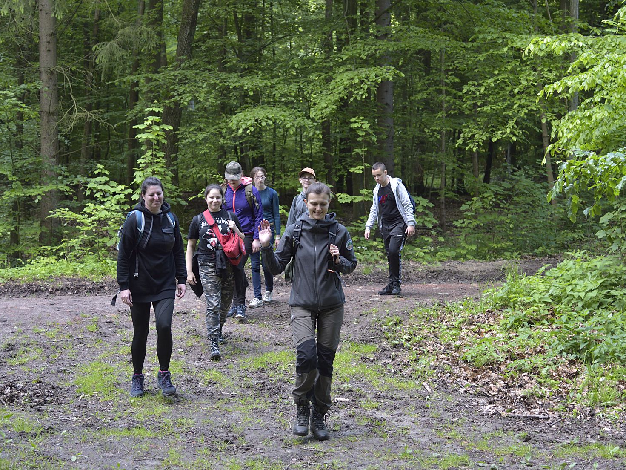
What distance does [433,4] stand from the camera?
56.0 ft

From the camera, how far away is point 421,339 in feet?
25.6

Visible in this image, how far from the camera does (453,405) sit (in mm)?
5784

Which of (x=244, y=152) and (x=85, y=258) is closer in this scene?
(x=85, y=258)

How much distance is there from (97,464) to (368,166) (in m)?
12.8

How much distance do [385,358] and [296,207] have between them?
8.50 ft

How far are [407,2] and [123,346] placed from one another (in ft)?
44.6

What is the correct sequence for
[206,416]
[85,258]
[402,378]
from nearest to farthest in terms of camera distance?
[206,416] → [402,378] → [85,258]

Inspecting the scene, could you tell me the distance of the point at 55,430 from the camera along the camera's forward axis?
484 cm

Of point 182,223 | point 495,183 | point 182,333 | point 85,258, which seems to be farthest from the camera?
point 495,183

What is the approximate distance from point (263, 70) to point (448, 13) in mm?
5722

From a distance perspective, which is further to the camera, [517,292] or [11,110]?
[11,110]

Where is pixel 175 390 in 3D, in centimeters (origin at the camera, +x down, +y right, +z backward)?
(152, -135, -575)

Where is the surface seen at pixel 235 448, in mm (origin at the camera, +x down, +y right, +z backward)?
(1661, -601, -4570)

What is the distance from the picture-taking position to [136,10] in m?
23.5

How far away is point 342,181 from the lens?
916 inches

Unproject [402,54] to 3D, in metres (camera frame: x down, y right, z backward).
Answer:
(-5.20, 2.58, -16.80)

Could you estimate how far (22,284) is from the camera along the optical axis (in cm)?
1138

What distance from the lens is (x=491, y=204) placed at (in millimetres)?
17593

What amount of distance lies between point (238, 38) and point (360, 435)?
18.0m

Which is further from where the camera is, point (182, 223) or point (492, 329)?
point (182, 223)

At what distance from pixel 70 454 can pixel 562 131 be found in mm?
7811

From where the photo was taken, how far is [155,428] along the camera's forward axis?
4.93 metres
